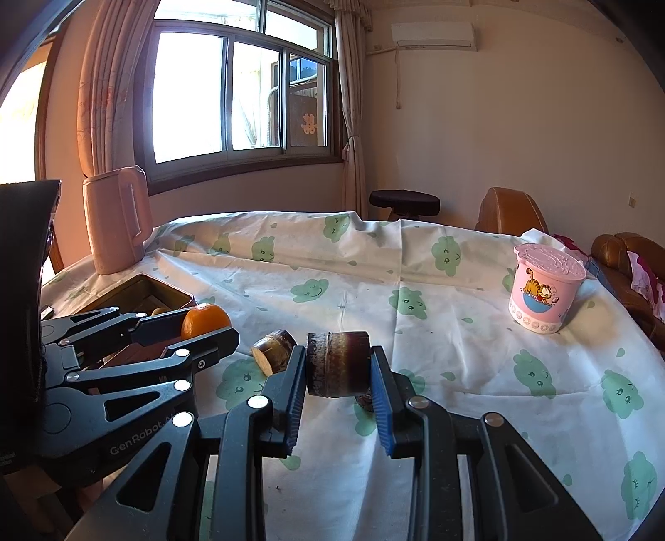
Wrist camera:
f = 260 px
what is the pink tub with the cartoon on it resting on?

it's on the white cloth with the green smiley cloud pattern.

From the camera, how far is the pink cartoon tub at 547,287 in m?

0.206 metres.

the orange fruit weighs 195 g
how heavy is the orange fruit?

the orange fruit weighs 195 g.

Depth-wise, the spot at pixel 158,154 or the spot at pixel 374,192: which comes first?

The spot at pixel 158,154.

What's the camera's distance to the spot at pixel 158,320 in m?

0.136 metres.

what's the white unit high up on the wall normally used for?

cooling or heating the room

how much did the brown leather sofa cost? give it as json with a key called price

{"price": "can't tell from the photo"}

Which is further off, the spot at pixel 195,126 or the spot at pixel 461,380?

The spot at pixel 195,126.

